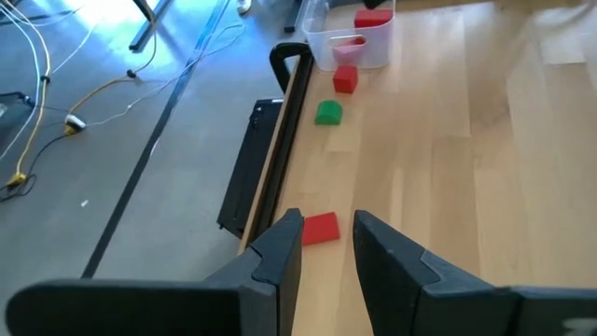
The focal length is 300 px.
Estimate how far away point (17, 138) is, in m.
2.248
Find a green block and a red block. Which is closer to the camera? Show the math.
Green block: pixel (328, 117), depth ≈ 44.8 cm
Red block: pixel (320, 230), depth ≈ 36.5 cm
Comparison: 36.5 < 44.8
Answer: red block
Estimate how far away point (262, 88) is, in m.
1.815
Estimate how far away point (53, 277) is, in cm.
148.8
